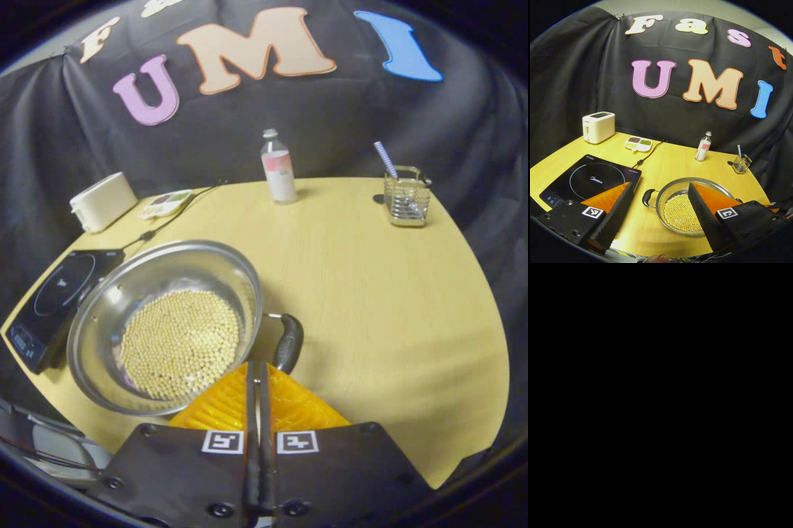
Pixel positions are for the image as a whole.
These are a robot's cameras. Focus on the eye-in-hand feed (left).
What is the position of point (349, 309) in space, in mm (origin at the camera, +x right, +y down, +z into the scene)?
(110, 65, 279)

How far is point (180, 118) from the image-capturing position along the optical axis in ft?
1.816

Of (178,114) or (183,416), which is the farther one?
(178,114)

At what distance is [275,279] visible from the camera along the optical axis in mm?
347

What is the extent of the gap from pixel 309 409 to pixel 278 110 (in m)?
0.655

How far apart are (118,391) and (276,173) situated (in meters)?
0.514

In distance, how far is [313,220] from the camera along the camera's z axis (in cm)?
44.9

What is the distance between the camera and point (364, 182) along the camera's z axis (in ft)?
1.797

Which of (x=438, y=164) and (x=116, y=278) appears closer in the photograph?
(x=116, y=278)

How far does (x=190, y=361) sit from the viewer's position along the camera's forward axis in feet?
0.810

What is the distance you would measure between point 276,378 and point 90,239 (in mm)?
838

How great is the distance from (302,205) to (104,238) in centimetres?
60.7

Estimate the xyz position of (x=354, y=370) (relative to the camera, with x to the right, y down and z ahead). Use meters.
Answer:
(0.099, 0.129, 0.214)

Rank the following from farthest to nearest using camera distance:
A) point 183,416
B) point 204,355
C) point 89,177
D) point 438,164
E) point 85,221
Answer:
point 89,177 → point 85,221 → point 438,164 → point 204,355 → point 183,416

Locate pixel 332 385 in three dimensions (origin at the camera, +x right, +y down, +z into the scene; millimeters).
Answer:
(73, 143, 208)

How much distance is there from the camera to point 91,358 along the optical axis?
0.742 feet

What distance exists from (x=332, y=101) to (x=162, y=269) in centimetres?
56.4

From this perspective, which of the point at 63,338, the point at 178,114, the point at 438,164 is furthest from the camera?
the point at 178,114

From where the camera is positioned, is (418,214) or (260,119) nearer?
(418,214)

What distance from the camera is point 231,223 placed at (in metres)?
0.502

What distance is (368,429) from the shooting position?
62 mm

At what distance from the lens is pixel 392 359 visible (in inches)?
8.32

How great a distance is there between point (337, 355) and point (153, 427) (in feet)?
0.713
